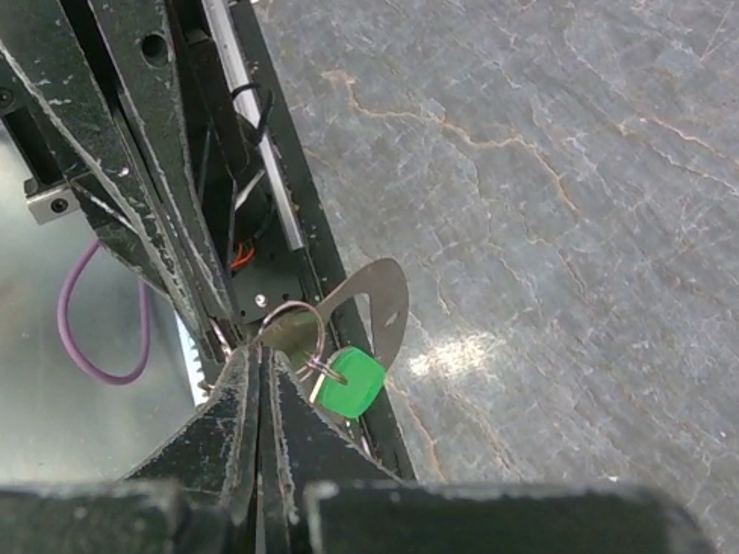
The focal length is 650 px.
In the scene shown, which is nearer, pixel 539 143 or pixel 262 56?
pixel 539 143

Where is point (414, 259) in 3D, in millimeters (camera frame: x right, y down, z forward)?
(34, -14, 541)

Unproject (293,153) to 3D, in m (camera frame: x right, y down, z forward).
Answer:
(-0.072, -0.114, 0.600)

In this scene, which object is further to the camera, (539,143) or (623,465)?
(539,143)

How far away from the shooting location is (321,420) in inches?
3.98

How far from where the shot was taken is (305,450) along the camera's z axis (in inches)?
3.48

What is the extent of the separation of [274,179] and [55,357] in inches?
10.41

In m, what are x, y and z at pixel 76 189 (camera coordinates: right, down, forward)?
(-0.095, -0.028, 0.201)

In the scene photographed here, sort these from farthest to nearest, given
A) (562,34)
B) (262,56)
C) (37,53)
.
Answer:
(262,56) → (562,34) → (37,53)

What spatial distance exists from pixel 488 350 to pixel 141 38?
0.39 metres

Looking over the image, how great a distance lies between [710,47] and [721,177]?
0.11 metres

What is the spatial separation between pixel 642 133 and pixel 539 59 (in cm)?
10.7

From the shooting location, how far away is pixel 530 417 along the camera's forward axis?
1.585 feet

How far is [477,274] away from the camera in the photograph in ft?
1.73

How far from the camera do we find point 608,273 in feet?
1.67

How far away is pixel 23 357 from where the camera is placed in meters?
0.58

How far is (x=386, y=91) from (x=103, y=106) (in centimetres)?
46.3

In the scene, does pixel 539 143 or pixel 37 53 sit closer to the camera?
pixel 37 53

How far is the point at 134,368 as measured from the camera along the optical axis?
554 millimetres

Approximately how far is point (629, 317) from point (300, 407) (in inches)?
17.05

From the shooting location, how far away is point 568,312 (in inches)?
19.83

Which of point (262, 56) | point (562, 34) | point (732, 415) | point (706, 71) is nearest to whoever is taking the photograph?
point (732, 415)

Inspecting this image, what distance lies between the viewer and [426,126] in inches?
22.82
